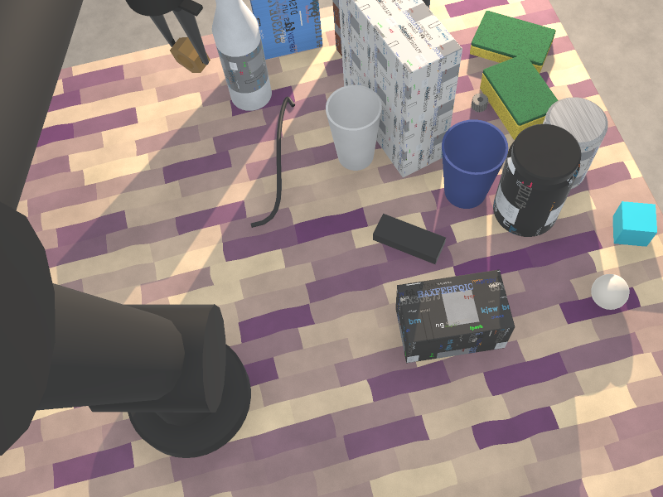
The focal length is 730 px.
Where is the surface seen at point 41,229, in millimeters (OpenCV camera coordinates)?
(-392, -26, 981)

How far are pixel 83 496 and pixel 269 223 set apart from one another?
399 millimetres

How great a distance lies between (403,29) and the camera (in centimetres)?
81.9

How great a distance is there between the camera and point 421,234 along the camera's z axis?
3.031 ft

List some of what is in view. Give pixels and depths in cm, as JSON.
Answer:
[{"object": "cup", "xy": [471, 156], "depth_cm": 94.7}, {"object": "sponge", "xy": [511, 40], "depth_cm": 104.8}, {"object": "gear", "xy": [479, 103], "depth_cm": 101.4}]

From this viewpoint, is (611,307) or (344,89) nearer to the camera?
(611,307)

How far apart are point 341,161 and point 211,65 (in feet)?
0.880

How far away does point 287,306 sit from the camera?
0.912 meters

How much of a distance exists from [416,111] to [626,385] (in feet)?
1.324

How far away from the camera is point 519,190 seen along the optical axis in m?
0.847

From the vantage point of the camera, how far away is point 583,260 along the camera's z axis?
0.917 meters

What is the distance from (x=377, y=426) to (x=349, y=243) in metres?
0.239

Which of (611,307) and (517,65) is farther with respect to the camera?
(517,65)

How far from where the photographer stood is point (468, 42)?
3.550 ft

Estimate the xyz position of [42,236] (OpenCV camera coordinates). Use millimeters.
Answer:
(-388, -16, 975)

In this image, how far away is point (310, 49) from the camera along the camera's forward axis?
1.092 meters

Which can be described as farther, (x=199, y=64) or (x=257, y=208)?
(x=257, y=208)

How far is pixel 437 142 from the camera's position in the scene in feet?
3.120
